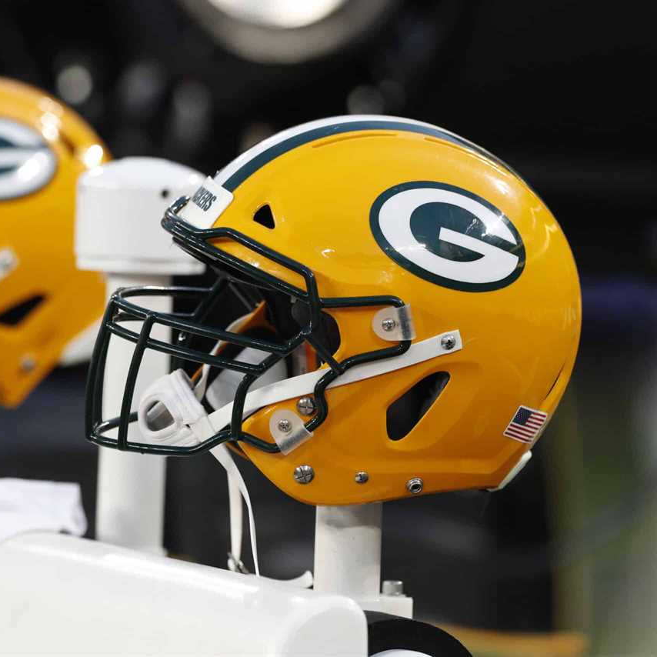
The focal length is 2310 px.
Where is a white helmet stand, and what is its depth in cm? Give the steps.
Pixel: (132, 264)
Edges: (129, 545), (132, 158)
Size in pixels = sqrt((132 - 129)^2 + (545 - 158)^2) = 387 px
Physical size ≈ 29.6 cm
Distance from the camera = focal length * physical size / size in pixels = 2310 * 29.6 / 387 = 176.7 cm
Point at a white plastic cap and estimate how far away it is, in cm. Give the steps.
Pixel: (131, 217)
Edges: (112, 273), (152, 158)
Size in pixels = sqrt((152 - 112)^2 + (273 - 158)^2) = 122 px
Physical size ≈ 9.3 cm
Distance from the camera = focal length * physical size / size in pixels = 2310 * 9.3 / 122 = 176.1 cm
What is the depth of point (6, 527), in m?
1.654
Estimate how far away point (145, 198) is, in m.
1.755
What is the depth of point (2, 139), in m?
2.104
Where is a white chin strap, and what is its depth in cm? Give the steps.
Pixel: (196, 425)
Edges: (149, 442), (459, 336)
Size in pixels = sqrt((459 - 149)^2 + (442 - 336)^2) = 328 px
Physical size ≈ 21.9 cm
Distance from the camera = focal length * physical size / size in pixels = 2310 * 21.9 / 328 = 154.2 cm
